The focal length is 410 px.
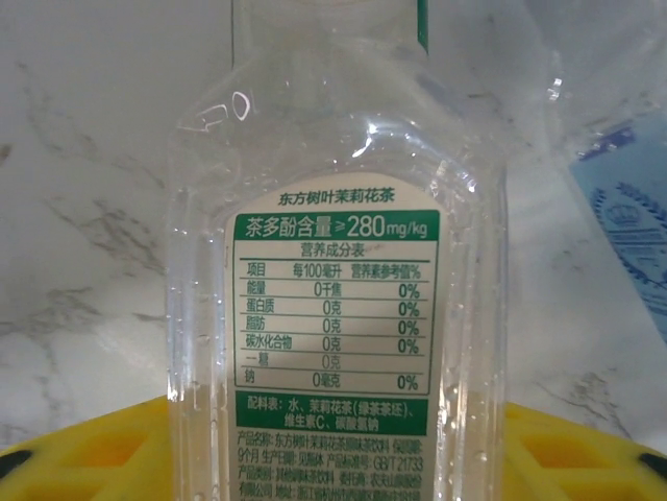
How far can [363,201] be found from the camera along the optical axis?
58 mm

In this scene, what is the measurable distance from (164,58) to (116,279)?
6.8 cm

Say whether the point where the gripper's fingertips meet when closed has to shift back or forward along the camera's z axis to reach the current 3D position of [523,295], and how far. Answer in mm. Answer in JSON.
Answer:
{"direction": "forward", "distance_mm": 26}

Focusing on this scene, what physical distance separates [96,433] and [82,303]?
0.215ft

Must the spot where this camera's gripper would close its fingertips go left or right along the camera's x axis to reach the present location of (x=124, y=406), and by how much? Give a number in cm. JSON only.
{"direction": "left", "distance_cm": 6.4}

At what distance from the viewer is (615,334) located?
0.119 meters

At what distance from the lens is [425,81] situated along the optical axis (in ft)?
0.393

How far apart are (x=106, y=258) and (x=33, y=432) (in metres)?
0.058

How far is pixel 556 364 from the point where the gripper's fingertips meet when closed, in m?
0.070

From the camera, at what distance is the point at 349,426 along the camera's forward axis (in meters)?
0.059

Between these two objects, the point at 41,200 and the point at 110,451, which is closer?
the point at 110,451

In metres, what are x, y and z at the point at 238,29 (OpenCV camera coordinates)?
(-0.028, -0.067, 0.121)

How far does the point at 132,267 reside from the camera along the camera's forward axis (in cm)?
12.3

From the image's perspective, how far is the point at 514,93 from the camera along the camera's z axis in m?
0.119

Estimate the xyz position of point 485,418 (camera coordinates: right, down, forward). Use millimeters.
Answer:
(28, 31, 76)

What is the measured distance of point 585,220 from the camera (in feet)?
0.390

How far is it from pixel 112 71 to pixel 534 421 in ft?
0.468

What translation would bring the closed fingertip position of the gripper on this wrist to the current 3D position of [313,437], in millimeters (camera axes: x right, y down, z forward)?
(-4, -9, -33)

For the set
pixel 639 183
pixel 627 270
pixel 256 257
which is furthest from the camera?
pixel 627 270

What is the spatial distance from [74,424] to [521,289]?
5.53 inches

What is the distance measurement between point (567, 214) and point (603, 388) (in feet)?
0.171

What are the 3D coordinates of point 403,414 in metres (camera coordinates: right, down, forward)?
(0.010, 0.023, 0.058)

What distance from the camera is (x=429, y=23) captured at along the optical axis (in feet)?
0.392

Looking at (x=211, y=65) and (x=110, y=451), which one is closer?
(x=110, y=451)

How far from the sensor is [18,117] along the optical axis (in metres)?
0.123

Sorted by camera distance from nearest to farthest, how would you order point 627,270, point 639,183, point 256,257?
point 256,257 < point 639,183 < point 627,270

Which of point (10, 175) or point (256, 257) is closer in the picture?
point (256, 257)
